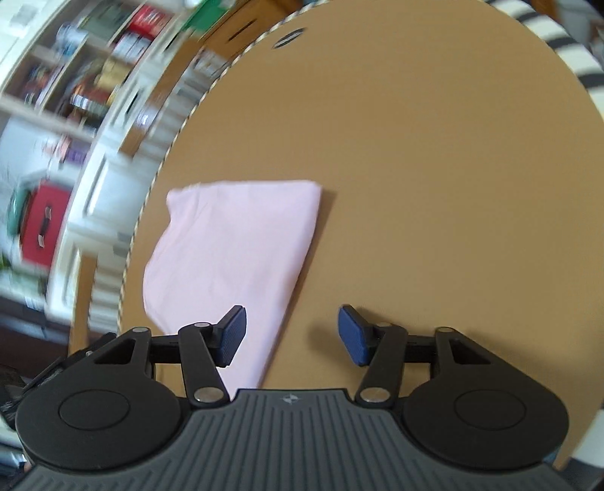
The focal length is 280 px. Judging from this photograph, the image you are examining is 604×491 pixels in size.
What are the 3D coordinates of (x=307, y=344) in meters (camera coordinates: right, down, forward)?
(0.013, 0.078, 0.199)

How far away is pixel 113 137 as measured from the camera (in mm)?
1013

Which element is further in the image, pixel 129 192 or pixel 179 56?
pixel 129 192

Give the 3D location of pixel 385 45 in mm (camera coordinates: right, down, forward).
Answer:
(106, -220, 240)

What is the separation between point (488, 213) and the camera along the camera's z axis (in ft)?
0.455

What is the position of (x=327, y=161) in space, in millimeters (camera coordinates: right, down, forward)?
(35, -75, 251)

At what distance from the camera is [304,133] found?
28.7 centimetres

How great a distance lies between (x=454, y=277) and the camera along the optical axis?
14.6 cm

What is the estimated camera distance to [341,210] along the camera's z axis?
0.223 metres

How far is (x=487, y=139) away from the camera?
146mm

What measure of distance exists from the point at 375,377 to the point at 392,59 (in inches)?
11.44

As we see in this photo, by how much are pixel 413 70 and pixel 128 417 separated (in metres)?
0.295

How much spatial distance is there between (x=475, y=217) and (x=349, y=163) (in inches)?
4.72

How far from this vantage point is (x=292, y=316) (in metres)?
0.217

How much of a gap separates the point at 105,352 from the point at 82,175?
1281mm

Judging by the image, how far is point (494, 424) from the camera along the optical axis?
35mm

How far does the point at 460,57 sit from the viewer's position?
0.555ft

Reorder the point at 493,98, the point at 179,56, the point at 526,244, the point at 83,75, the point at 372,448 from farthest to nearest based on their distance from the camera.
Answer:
the point at 83,75
the point at 179,56
the point at 493,98
the point at 526,244
the point at 372,448

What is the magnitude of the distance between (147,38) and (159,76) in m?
0.277

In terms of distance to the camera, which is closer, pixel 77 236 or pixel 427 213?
pixel 427 213

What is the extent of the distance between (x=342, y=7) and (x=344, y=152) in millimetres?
318

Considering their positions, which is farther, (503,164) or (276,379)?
(276,379)

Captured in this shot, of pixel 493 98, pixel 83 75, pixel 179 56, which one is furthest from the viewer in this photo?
pixel 83 75
